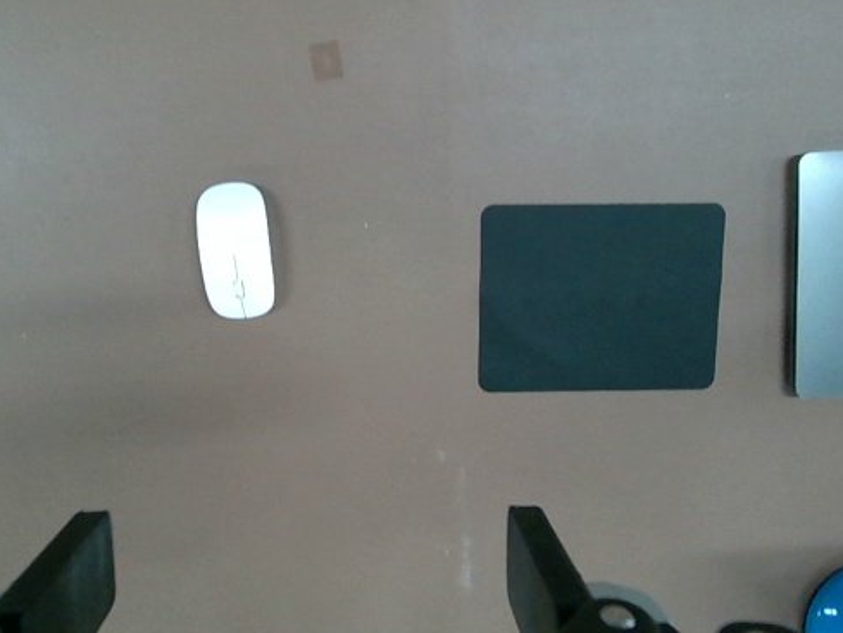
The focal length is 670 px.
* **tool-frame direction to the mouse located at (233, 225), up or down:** up
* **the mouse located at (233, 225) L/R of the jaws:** left
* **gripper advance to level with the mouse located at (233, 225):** 39.1 centimeters
